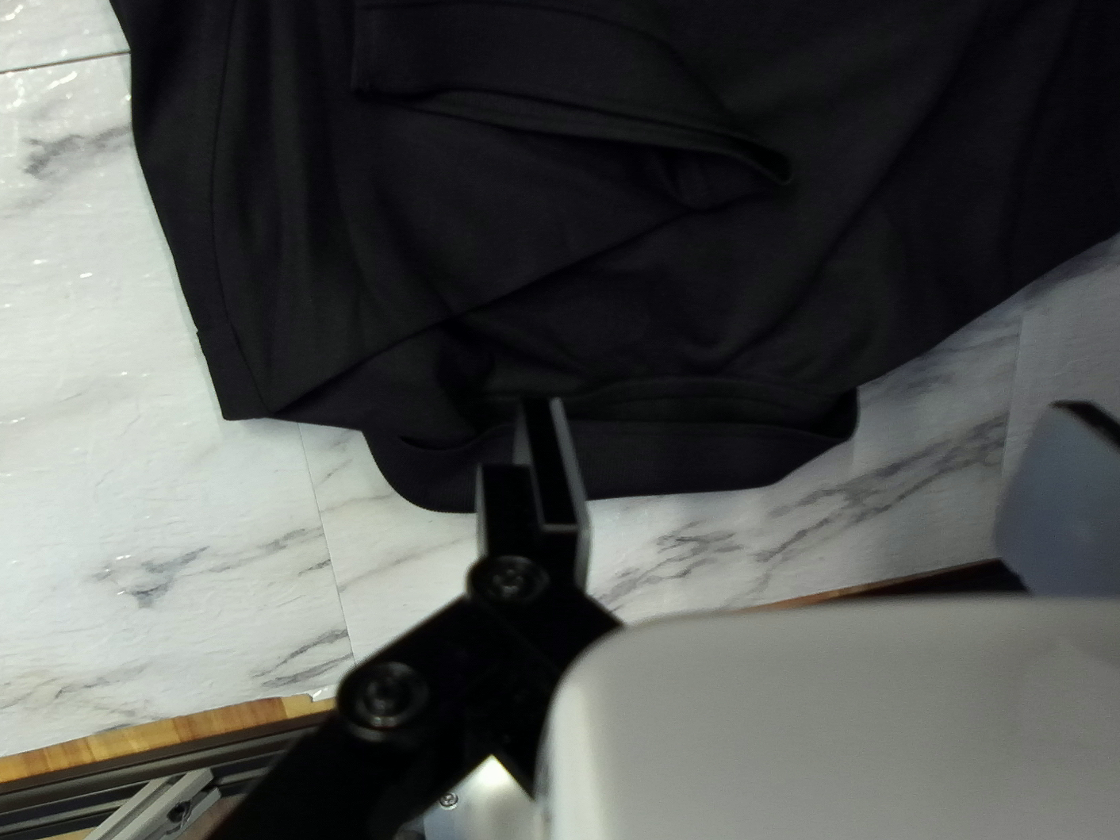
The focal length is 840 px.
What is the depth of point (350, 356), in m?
0.284
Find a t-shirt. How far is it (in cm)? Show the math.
Pixel: (654, 302)
Opposite edges: (170, 247), (1087, 247)
Span in pixels = 1087 - 170 = 917 px
True span ≈ 35.1 cm
Depth = focal length * true span / span in pixels = 840 * 35.1 / 917 = 32.2 cm
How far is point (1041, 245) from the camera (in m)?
0.329
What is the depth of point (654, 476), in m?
0.331
